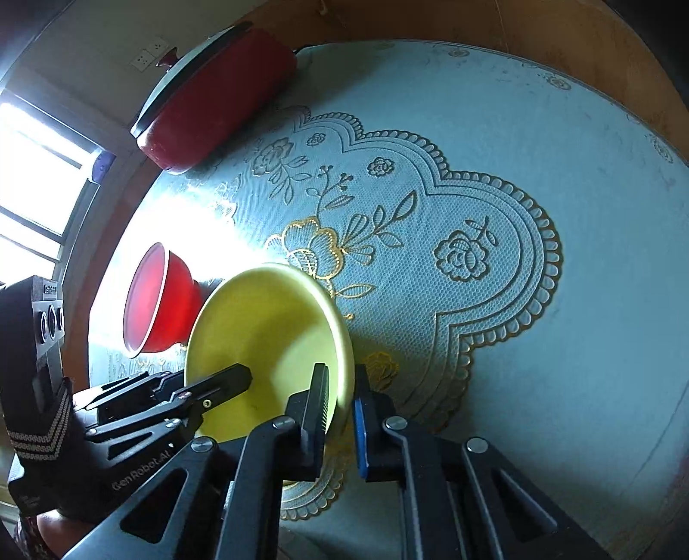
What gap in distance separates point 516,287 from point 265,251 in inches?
7.12

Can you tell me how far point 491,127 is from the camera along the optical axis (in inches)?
5.68

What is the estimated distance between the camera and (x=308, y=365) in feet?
0.497

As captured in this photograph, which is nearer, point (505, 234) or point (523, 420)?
point (523, 420)

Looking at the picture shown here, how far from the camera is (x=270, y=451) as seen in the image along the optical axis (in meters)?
0.064

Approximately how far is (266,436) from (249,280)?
3.69 inches

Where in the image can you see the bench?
(560, 129)

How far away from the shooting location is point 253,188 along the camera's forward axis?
24.7 cm

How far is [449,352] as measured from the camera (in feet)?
0.407

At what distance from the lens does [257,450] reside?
6.4cm

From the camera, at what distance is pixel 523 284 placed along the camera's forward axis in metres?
0.114

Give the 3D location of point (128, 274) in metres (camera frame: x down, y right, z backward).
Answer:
(-0.049, -0.417, -0.400)

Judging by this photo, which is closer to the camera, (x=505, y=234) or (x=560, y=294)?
(x=560, y=294)

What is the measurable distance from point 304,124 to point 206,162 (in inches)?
8.21

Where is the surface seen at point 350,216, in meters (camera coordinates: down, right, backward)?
(-0.057, 0.008, -0.177)

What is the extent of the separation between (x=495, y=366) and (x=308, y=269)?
0.131 m

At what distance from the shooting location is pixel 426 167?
0.525 ft

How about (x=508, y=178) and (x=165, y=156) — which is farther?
(x=165, y=156)
